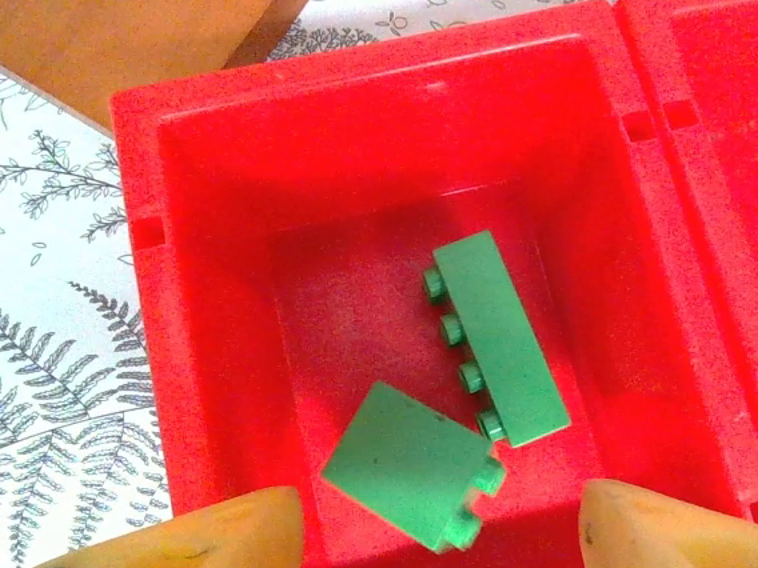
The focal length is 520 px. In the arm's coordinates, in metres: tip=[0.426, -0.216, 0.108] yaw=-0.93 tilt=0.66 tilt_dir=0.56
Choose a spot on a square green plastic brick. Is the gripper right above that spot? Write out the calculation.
Square green plastic brick: pixel (407, 466)
Where the gripper would land: (429, 481)
Error right in the image ≈ -0.006 m
Error up in the image ≈ 0.003 m
Image right, in the arm's axes = (cos(yaw), sin(yaw)) = (cos(-0.93), sin(-0.93)) = (0.598, -0.802)
Image up, in the arm's axes = (-sin(yaw), cos(yaw)) = (0.802, 0.598)
Move = error right × image right + error up × image up = -0.006 × (0.598, -0.802) + 0.003 × (0.802, 0.598) = (-0.001, 0.007) m
New position = tip + move = (0.426, -0.216) + (-0.001, 0.007) = (0.425, -0.209) m
Distance to move = √((-0.001)² + 0.007²) = 0.007 m
Lined up (within 0.02 m)? 0.007 < 0.02, so yes
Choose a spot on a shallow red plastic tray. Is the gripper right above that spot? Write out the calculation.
Shallow red plastic tray: pixel (202, 119)
Where the gripper would land: (429, 481)
Error right in the image ≈ -0.053 m
Error up in the image ≈ 0.083 m
Image right, in the arm's axes = (cos(yaw), sin(yaw)) = (cos(-0.93), sin(-0.93)) = (0.598, -0.802)
Image up, in the arm's axes = (-sin(yaw), cos(yaw)) = (0.802, 0.598)
Move = error right × image right + error up × image up = -0.053 × (0.598, -0.802) + 0.083 × (0.802, 0.598) = (0.035, 0.092) m
New position = tip + move = (0.426, -0.216) + (0.035, 0.092) = (0.461, -0.124) m
Distance to move = √(0.035² + 0.092²) = 0.098 m
Lined up (within 0.02 m)? 0.098 ≥ 0.02, so no
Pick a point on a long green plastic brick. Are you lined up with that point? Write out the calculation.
Long green plastic brick: pixel (501, 339)
Where the gripper would land: (429, 481)
Error right in the image ≈ 0.021 m
Error up in the image ≈ 0.040 m
Image right, in the arm's axes = (cos(yaw), sin(yaw)) = (cos(-0.93), sin(-0.93)) = (0.598, -0.802)
Image up, in the arm's axes = (-sin(yaw), cos(yaw)) = (0.802, 0.598)
Move = error right × image right + error up × image up = 0.021 × (0.598, -0.802) + 0.040 × (0.802, 0.598) = (0.045, 0.007) m
New position = tip + move = (0.426, -0.216) + (0.045, 0.007) = (0.471, -0.209) m
Distance to move = √(0.045² + 0.007²) = 0.046 m
Lined up (within 0.02 m)? 0.046 ≥ 0.02, so no
